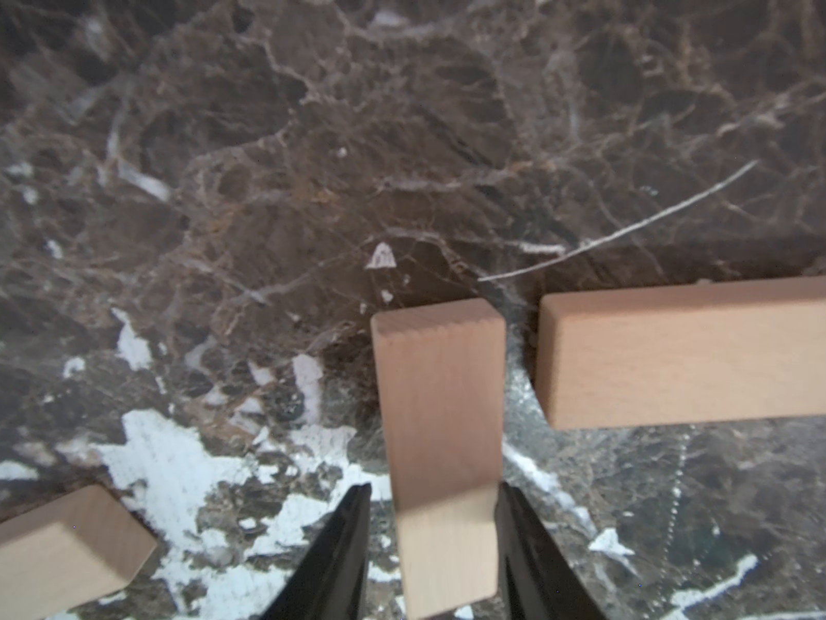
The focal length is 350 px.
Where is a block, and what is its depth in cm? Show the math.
Location: (691, 354)
Edges: (734, 282), (743, 419)
Apparent size = √((743 - 734)² + (419 - 282)²) = 137 px
Physical size ≈ 3.1 cm
Depth = focal length × physical size / apparent size = 350 × 3.1 / 137 = 7.9 cm
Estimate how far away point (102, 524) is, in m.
0.105
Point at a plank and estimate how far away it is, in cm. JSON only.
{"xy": [436, 345], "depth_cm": 7.6}
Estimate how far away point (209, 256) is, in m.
0.084
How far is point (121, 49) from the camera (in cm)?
6.9
